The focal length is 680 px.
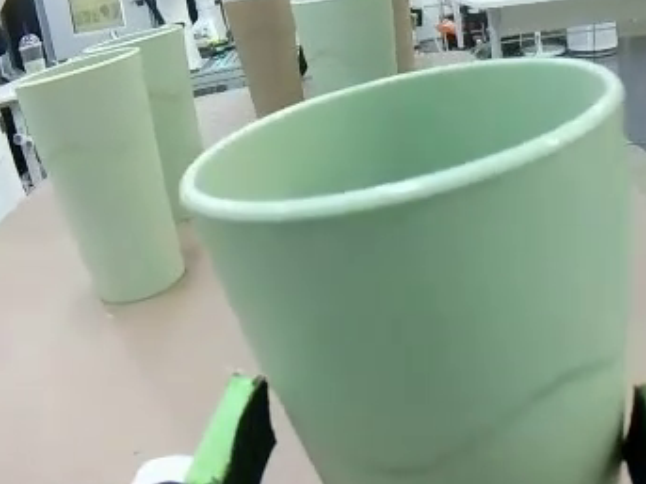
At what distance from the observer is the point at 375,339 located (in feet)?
0.284

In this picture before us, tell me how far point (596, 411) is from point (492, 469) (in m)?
0.020

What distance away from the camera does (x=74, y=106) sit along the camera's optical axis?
386 millimetres

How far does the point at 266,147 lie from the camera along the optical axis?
129 mm

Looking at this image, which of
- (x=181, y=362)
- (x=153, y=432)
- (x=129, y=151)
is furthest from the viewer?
(x=129, y=151)

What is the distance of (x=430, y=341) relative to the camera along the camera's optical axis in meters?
0.085

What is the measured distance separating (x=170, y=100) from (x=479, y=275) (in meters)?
0.497

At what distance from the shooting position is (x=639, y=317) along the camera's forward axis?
31.9cm

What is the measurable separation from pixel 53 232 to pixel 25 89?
26.8 cm

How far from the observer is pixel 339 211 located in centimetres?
7.9

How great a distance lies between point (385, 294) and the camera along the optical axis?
83 millimetres

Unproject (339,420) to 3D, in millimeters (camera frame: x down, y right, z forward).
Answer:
(27, 2, 99)

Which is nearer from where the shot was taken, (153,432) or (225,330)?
(153,432)

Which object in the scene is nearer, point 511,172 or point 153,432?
point 511,172

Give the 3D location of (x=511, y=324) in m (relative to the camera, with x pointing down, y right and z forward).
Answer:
(0.011, 0.024, 0.085)

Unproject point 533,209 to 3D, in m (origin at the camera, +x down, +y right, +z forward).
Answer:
(-0.004, 0.026, 0.079)

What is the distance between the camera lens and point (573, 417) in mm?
97

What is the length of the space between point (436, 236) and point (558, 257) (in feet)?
0.059

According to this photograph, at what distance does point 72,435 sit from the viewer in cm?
33.0

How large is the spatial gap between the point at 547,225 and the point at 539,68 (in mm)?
49

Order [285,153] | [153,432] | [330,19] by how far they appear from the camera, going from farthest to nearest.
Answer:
[330,19], [153,432], [285,153]

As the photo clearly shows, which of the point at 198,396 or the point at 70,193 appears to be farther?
the point at 70,193
